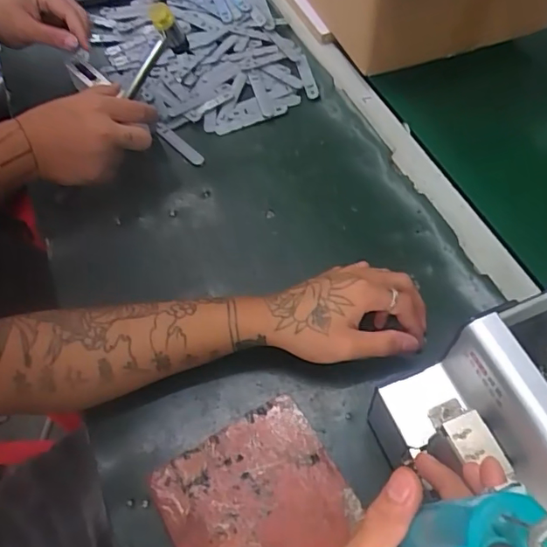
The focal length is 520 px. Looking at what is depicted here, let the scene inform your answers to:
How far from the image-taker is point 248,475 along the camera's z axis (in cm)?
39.4

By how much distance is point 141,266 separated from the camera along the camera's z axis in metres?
0.56

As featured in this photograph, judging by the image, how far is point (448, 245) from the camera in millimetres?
538

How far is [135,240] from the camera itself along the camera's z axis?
57.3 centimetres

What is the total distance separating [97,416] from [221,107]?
406mm

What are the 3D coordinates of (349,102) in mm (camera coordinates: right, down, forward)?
(95, -215, 652)

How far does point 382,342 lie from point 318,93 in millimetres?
372

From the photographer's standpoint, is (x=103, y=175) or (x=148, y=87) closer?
(x=103, y=175)

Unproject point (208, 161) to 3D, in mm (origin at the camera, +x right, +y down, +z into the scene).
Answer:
(-78, -135, 622)

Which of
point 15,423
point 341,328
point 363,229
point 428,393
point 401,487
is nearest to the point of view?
point 401,487

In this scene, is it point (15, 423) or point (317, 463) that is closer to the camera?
point (317, 463)

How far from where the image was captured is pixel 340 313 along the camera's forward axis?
1.435 ft

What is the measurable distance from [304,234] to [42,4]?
42.1cm

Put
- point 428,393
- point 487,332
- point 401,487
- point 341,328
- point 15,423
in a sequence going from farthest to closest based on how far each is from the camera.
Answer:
point 15,423 → point 341,328 → point 428,393 → point 487,332 → point 401,487

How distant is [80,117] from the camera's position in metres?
0.54

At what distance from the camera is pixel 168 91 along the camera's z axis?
690mm

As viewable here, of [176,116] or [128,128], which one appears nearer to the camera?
[128,128]

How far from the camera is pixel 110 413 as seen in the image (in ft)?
1.50

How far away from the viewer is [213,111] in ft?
2.16

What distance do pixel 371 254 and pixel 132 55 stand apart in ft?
1.53

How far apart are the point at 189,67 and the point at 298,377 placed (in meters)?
0.46

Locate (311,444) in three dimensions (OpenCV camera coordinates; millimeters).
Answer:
(30, 133, 404)

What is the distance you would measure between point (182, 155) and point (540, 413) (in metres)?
0.48
